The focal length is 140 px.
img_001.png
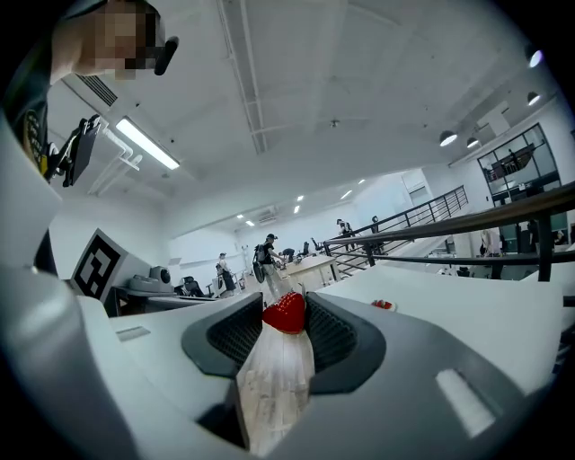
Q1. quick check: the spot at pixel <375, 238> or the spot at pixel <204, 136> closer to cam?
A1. spot at pixel <375, 238>

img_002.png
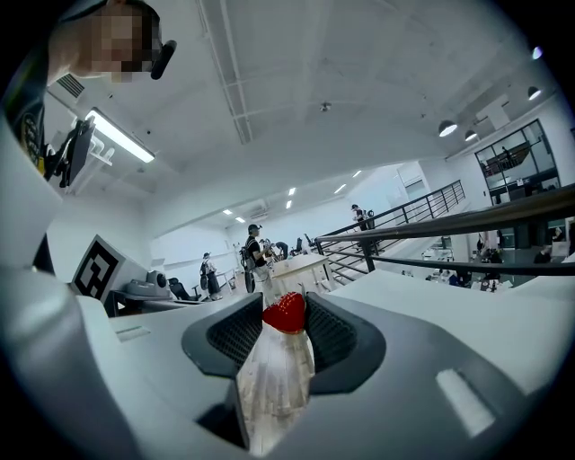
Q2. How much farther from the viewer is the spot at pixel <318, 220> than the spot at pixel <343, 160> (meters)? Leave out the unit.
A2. 3.09

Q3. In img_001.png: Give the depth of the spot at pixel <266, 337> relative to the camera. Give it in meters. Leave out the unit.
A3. 1.71

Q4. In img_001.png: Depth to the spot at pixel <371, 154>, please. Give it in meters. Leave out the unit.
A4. 3.11

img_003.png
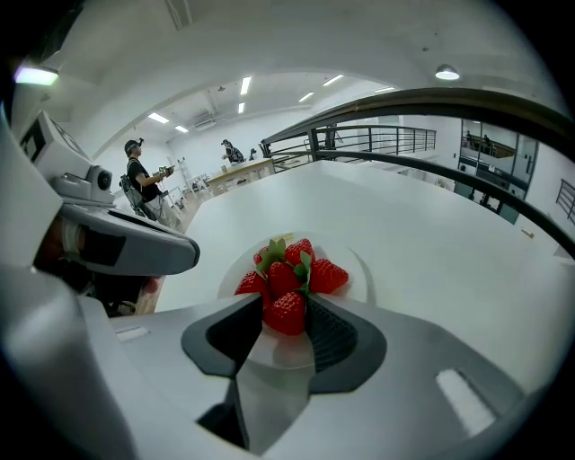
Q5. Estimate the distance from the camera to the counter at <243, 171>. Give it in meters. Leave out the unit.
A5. 1.45

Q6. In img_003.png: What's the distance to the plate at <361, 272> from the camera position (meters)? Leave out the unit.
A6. 0.12

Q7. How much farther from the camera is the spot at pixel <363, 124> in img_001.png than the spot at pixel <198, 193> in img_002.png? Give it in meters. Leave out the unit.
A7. 0.46

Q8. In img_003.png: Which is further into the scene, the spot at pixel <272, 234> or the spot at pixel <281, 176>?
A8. spot at pixel <281, 176>

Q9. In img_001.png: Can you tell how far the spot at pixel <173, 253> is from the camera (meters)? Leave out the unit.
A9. 2.86

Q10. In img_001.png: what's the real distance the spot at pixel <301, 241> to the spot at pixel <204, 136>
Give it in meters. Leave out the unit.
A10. 5.41

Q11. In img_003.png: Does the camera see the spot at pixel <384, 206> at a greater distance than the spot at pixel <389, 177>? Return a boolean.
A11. false

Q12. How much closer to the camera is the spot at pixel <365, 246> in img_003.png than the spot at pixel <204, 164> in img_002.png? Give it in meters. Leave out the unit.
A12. 2.40

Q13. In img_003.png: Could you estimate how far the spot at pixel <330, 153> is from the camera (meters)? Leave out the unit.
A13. 0.75

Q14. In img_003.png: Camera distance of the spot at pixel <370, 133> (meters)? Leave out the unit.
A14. 2.63

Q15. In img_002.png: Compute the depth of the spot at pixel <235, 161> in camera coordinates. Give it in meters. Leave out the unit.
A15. 2.62

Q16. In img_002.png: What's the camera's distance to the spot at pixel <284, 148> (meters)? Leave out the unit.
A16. 2.71

